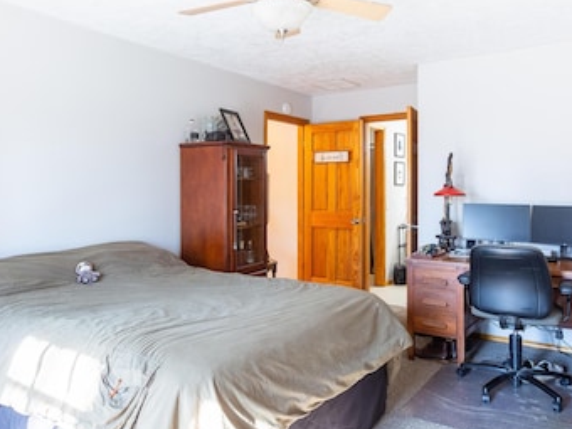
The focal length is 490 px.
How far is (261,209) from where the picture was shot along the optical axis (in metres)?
4.44

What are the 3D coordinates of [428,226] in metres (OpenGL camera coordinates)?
(1.30, -0.10, -4.43)

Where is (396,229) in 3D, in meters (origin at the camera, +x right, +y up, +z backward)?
(1.52, -0.20, -6.68)

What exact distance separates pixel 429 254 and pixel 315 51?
188 centimetres

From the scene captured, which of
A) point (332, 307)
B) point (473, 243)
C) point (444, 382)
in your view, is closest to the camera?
point (332, 307)

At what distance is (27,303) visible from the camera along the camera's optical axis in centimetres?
243

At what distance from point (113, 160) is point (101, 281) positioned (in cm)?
104

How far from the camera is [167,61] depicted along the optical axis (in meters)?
4.04

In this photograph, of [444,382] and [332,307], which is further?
[444,382]

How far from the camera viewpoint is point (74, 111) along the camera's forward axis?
3380 mm

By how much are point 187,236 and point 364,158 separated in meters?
2.36

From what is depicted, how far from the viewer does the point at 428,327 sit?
3632 millimetres

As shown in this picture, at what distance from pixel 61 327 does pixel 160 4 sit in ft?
6.47

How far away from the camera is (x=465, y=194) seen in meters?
4.02

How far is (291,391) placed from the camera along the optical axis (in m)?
1.84

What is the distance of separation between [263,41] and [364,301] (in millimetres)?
2207

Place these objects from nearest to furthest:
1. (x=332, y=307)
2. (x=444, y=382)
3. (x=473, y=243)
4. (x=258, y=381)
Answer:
(x=258, y=381) → (x=332, y=307) → (x=444, y=382) → (x=473, y=243)

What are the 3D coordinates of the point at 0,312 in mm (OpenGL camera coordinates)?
(-1333, -452, -2324)

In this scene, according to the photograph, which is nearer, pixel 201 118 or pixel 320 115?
pixel 201 118

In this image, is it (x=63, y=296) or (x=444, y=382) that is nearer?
(x=63, y=296)

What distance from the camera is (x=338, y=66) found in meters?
4.45

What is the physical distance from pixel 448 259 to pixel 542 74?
1667mm

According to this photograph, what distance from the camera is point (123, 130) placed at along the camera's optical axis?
3.73m
